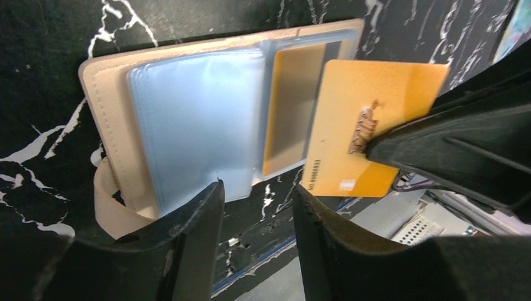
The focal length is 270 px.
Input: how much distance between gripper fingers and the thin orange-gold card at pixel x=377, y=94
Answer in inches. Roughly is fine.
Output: The gap is 3 in.
